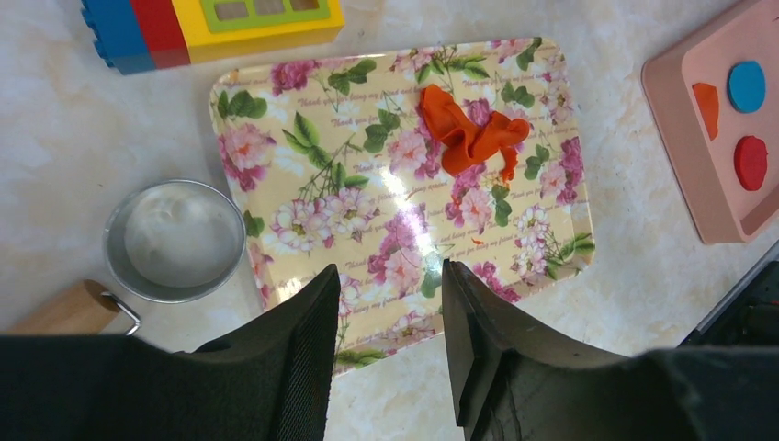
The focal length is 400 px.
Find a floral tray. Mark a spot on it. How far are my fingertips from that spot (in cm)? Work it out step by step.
Where the fingertips would meet: pixel (396, 272), depth ≈ 14.9 cm
Floral tray: pixel (347, 197), depth ≈ 28.7 cm
Forward = object depth - fingertip depth = 28.7 - 14.9 = 13.8 cm
Right of the fingertips ≈ -3.5 cm
Down from the fingertips ≈ -3.6 cm
Straight-line distance = sqrt(forward^2 + right^2 + down^2) = sqrt(13.8^2 + (-3.5)^2 + (-3.6)^2) = 14.7 cm
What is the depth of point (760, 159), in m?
0.462
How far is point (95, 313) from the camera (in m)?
0.208
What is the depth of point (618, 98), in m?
0.403
